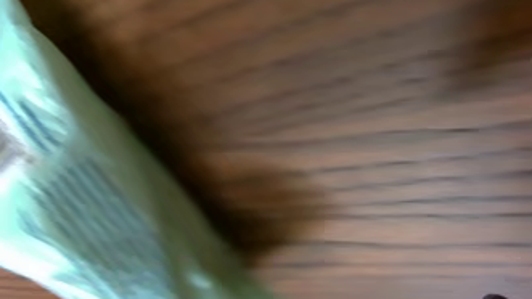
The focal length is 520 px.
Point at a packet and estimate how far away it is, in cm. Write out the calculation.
Location: (85, 232)
Edges: (11, 271), (148, 149)
Apparent size = √((148 - 11)² + (271 - 149)²) = 183 px
True size ≈ 4.6 cm
Depth = focal length × true size / apparent size = 520 × 4.6 / 183 = 13.1 cm
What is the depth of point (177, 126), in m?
0.148
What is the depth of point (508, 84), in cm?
11.5
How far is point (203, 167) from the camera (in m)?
0.153
